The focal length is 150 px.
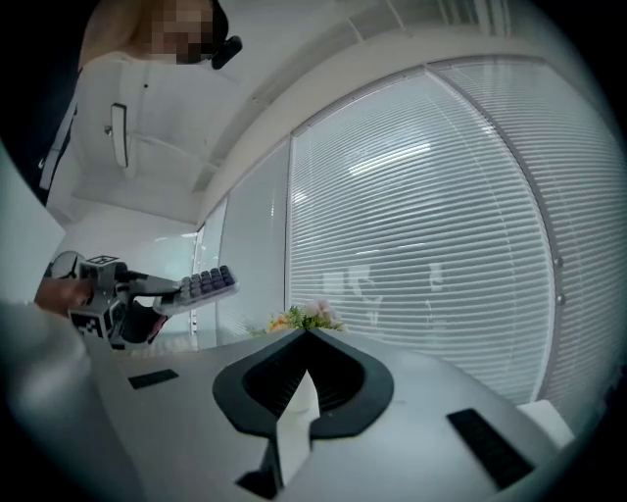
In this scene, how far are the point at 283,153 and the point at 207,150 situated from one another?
184.4 centimetres

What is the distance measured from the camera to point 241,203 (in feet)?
4.037

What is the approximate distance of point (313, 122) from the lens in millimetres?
796

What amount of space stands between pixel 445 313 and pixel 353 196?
0.510m

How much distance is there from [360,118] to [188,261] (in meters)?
3.295

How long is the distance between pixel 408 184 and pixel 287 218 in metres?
0.591

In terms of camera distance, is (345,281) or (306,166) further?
(306,166)

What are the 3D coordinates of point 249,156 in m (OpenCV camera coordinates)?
(-0.689, -1.019, 1.329)

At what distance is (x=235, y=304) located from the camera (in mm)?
1030

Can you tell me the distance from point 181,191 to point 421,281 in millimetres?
3878

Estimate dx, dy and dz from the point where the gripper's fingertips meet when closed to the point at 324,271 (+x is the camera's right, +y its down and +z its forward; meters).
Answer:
(0.049, 0.022, 0.489)

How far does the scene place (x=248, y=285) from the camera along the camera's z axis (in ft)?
3.090

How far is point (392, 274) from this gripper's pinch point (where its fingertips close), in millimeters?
414

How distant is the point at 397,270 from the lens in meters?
0.427

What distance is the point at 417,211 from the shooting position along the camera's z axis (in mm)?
405

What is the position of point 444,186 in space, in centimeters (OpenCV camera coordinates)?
(40.7, -20.7, 35.3)

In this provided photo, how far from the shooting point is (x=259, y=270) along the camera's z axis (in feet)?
2.912

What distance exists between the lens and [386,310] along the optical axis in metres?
0.426

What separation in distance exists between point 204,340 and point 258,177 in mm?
2059

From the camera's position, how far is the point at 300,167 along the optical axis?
79.4cm

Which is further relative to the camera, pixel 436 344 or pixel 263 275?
pixel 263 275

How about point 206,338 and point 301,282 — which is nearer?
point 301,282

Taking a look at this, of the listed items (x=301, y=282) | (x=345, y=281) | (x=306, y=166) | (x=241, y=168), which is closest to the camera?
(x=345, y=281)

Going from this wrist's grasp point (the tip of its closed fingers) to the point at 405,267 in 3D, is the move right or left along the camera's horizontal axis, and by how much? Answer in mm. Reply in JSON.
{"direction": "right", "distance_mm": 286}

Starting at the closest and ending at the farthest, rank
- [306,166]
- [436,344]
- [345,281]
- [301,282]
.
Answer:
[436,344], [345,281], [301,282], [306,166]

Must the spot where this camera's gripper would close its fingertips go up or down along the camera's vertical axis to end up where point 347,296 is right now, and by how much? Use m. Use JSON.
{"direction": "down", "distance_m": 0.107}

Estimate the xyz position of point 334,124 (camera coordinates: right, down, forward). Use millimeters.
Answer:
(113, -728, 677)
